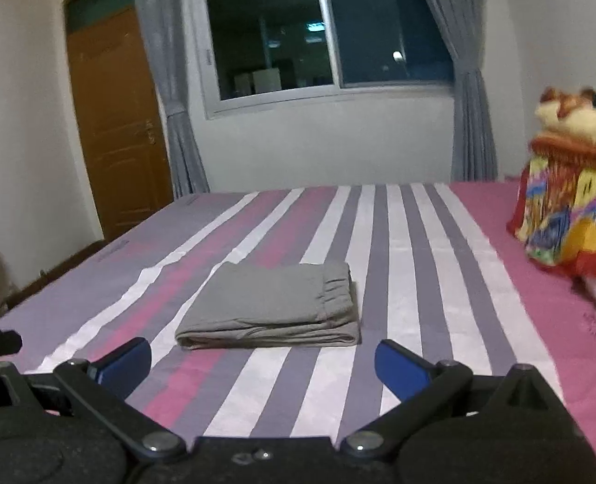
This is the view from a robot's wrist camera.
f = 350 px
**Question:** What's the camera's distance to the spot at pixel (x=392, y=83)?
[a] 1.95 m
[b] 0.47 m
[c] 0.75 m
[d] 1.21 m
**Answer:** a

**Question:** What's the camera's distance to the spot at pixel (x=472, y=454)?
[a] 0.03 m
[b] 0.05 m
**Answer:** b

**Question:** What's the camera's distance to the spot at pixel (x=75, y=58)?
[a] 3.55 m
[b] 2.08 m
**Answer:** b

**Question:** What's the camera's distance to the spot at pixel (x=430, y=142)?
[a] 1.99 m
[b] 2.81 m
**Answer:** a

